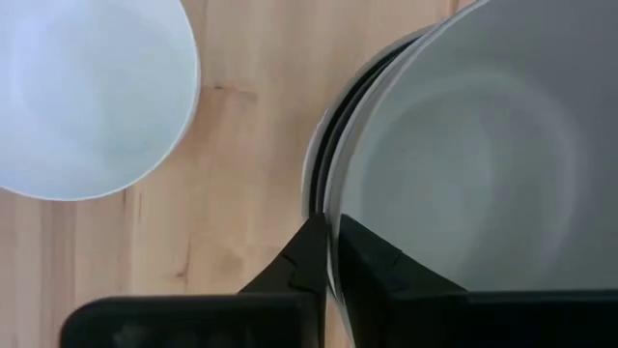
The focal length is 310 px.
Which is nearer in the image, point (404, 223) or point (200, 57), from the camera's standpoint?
point (404, 223)

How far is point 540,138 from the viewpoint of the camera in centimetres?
14.6

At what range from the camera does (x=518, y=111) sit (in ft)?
0.464

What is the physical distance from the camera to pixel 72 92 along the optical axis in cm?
22.9

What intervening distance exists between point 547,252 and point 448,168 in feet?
0.222

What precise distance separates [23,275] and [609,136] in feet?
1.284

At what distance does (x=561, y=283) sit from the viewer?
0.485 ft

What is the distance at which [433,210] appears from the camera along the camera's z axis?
14.8 centimetres

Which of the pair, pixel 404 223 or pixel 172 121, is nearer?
pixel 404 223

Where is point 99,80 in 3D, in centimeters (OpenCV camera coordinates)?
(-15.4, -6.8, 23.0)

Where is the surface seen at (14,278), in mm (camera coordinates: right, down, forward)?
(-233, 85, 248)

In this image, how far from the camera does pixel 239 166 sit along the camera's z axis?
0.248m

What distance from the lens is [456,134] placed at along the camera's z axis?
141 mm

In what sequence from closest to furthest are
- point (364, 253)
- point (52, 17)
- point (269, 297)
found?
point (269, 297) < point (364, 253) < point (52, 17)

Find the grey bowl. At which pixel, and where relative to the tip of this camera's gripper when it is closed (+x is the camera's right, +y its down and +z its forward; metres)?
(483, 145), offset (0.071, -0.031, 0.035)

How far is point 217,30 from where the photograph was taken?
0.768 ft

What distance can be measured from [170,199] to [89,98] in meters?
0.095

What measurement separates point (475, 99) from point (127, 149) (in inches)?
8.89
